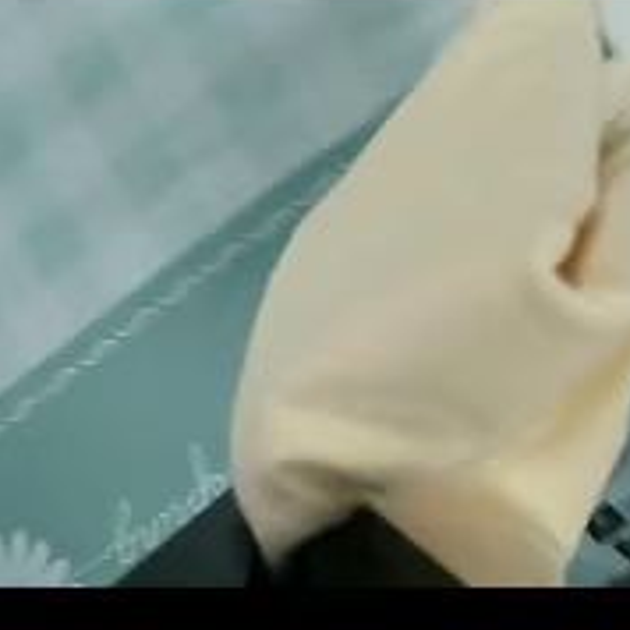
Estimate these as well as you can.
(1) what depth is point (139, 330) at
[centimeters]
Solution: 52.6cm
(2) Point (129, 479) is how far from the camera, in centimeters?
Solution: 53.4cm
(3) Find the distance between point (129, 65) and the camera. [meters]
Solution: 0.520m
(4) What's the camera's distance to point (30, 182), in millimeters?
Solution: 541mm
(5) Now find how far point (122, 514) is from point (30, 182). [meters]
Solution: 0.233m
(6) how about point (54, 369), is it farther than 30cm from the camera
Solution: yes
